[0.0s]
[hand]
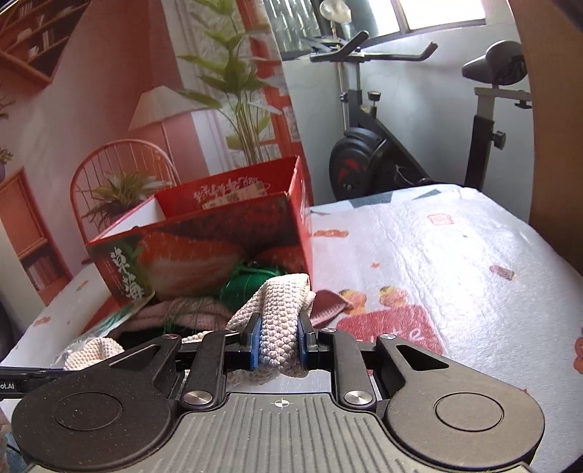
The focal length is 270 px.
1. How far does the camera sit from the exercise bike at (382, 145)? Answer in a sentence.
Measured from the camera, the exercise bike at (382, 145) is 94.7 centimetres away.
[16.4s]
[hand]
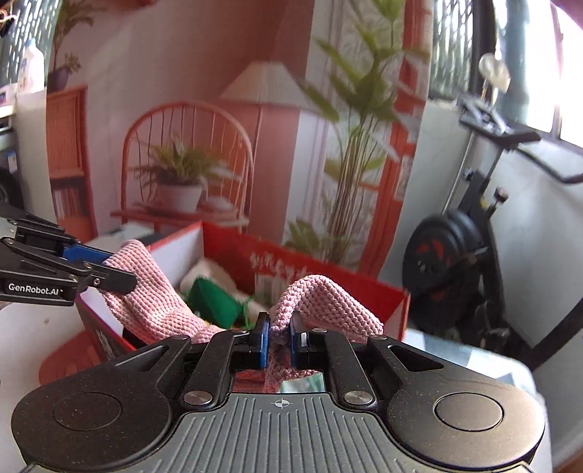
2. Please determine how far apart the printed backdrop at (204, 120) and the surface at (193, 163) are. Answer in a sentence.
distance from the printed backdrop at (204, 120) to the surface at (193, 163) is roughly 13.1 centimetres
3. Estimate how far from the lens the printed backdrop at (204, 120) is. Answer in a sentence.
Measured from the camera, the printed backdrop at (204, 120) is 67.7 centimetres away.
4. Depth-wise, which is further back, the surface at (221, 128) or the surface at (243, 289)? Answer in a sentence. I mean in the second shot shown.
Comparing the surface at (243, 289) and the surface at (221, 128), the more distant object is the surface at (221, 128).
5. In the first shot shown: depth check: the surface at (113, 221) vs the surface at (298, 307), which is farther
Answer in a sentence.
Between the surface at (113, 221) and the surface at (298, 307), the object deeper in the scene is the surface at (113, 221).
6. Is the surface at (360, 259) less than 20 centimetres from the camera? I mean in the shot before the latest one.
no
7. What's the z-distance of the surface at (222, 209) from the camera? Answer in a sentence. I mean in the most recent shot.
The surface at (222, 209) appears at a camera distance of 82.3 centimetres.
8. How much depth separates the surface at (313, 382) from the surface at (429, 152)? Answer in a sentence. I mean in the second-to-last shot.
Relative to the camera, the surface at (429, 152) is deeper than the surface at (313, 382) by 82.7 centimetres.
